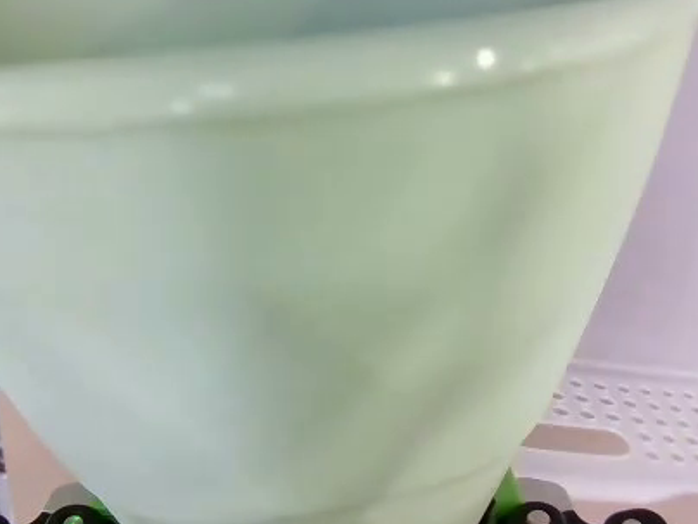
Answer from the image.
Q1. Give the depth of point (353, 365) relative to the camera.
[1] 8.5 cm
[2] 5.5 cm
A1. 2

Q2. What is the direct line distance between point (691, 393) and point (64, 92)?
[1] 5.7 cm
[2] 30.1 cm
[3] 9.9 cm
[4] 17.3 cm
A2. 2

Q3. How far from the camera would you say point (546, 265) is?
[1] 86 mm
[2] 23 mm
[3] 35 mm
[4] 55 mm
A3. 4

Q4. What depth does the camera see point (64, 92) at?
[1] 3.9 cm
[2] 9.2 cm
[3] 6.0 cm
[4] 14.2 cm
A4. 1

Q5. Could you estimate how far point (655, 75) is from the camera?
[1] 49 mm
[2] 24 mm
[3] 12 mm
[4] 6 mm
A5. 1

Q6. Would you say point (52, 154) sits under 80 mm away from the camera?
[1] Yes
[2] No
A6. 1

